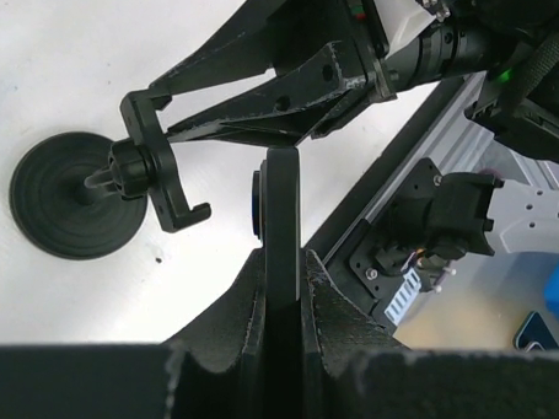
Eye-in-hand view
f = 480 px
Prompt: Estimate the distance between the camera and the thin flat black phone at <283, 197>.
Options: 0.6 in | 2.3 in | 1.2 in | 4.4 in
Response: 4.4 in

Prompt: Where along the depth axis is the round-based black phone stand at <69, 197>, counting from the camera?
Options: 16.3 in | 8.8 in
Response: 16.3 in

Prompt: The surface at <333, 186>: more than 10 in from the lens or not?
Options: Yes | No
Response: Yes

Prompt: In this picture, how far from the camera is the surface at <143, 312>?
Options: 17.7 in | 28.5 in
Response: 17.7 in

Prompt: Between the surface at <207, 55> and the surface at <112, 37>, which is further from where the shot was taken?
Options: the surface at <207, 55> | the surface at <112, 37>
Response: the surface at <112, 37>

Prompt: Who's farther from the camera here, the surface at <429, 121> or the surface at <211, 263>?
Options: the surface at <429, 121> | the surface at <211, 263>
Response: the surface at <429, 121>

